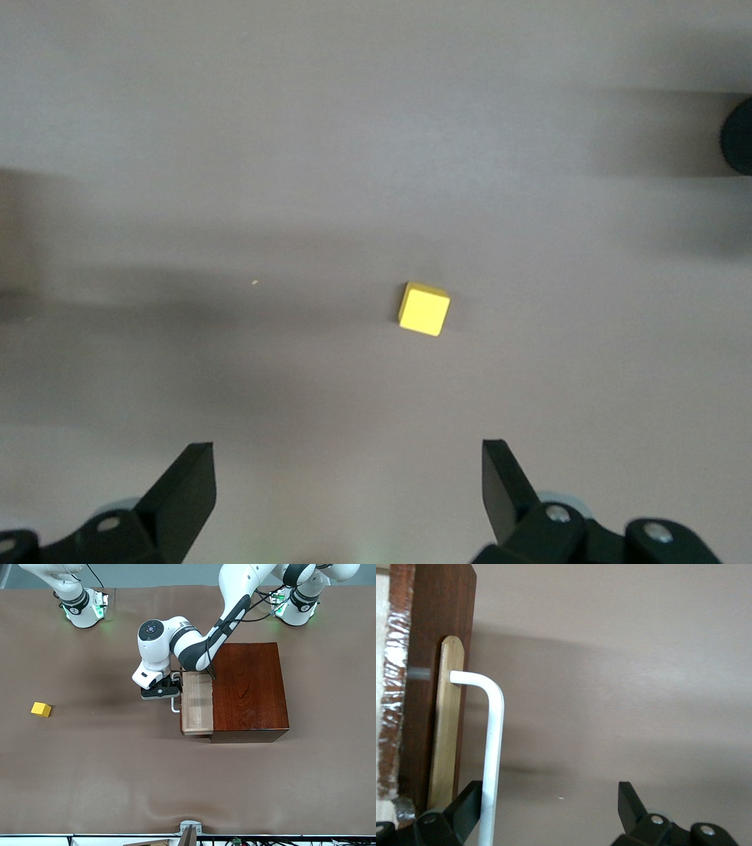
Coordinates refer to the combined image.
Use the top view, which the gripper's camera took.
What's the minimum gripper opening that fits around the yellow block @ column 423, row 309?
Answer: 5.5 cm
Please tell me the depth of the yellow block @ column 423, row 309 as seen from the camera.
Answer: 54.9 cm
